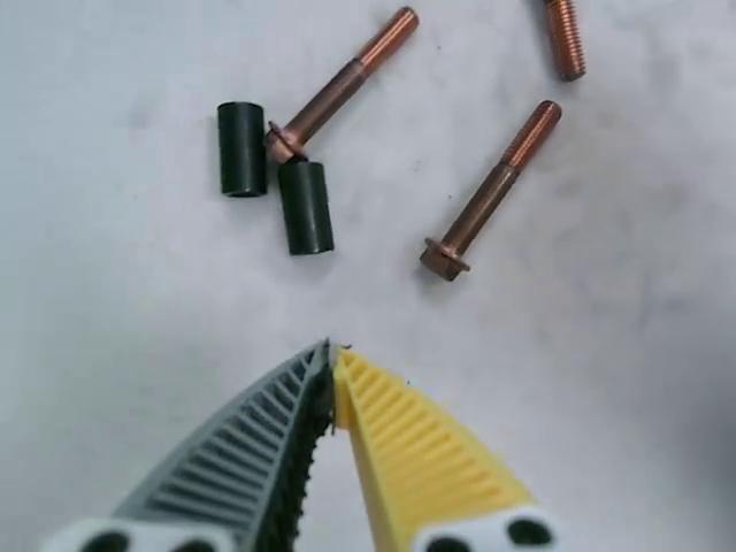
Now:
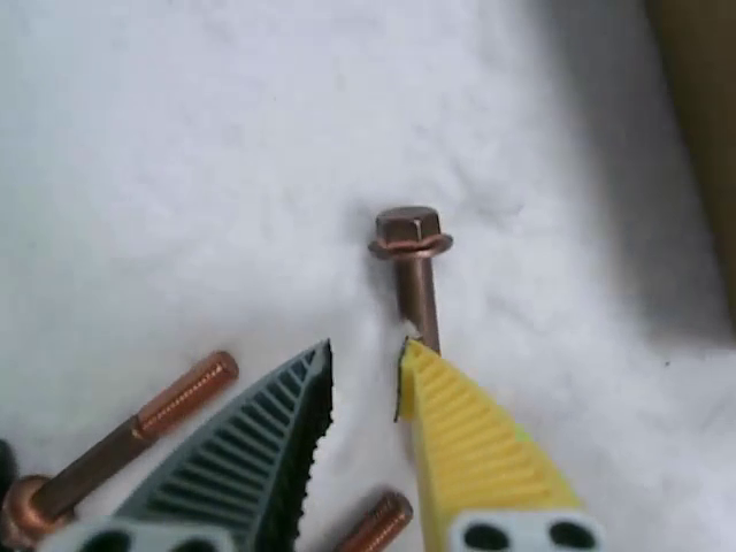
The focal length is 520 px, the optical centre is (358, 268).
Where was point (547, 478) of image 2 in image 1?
on the gripper
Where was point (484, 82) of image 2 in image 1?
out of view
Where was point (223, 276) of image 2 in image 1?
out of view
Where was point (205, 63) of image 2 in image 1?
out of view
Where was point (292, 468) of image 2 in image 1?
on the gripper
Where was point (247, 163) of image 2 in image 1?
out of view
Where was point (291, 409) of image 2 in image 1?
on the gripper
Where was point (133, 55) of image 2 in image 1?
out of view
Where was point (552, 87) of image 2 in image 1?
out of view
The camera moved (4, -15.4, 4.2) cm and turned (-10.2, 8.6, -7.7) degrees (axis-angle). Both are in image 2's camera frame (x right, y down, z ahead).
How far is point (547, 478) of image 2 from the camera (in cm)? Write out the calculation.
Same point in image 1: it moves with the camera, so can't triangulate
Depth ≈ 8.5 cm
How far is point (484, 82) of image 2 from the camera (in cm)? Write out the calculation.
Same point in image 1: out of view, so can't triangulate
Depth ≈ 11.7 cm
